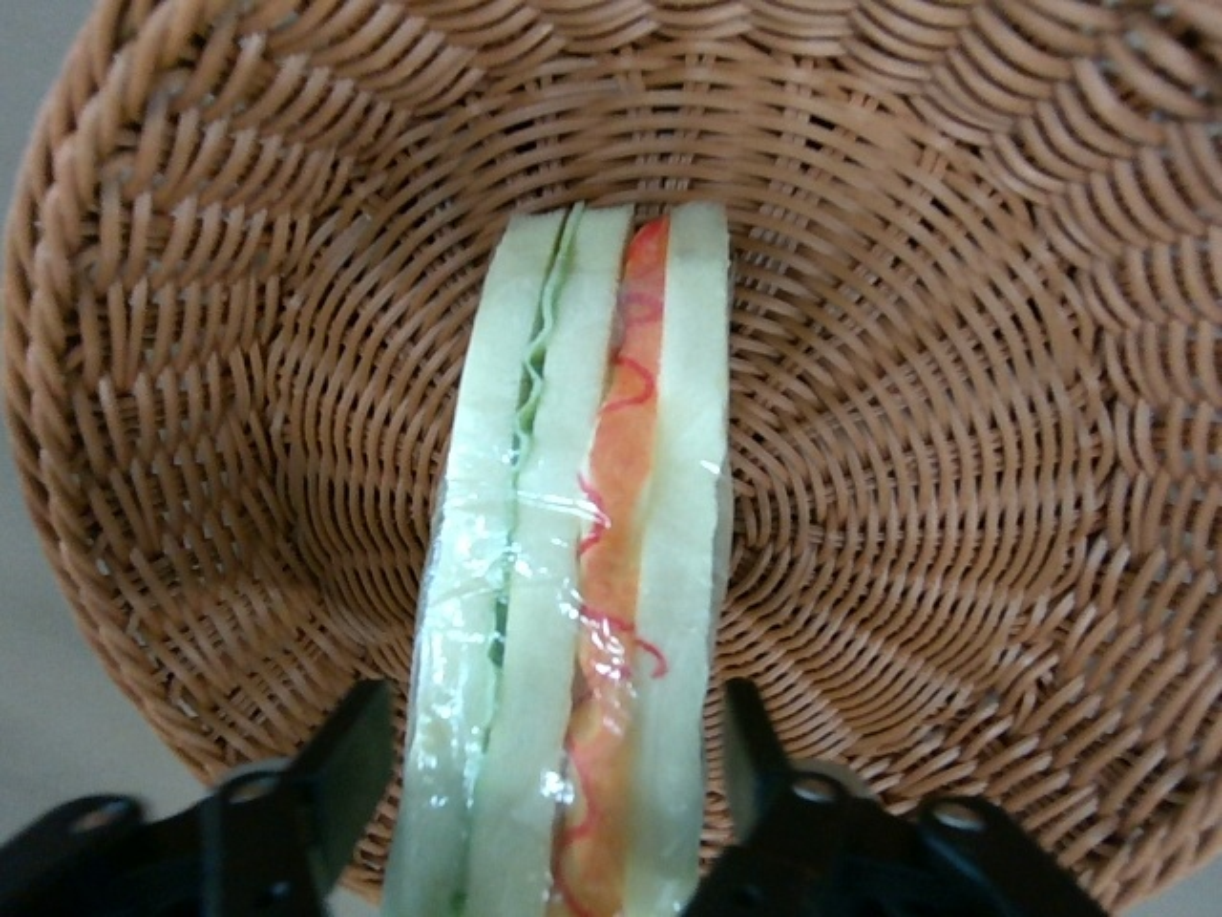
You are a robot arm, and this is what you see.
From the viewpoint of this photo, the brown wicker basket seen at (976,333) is 6.6 inches away.
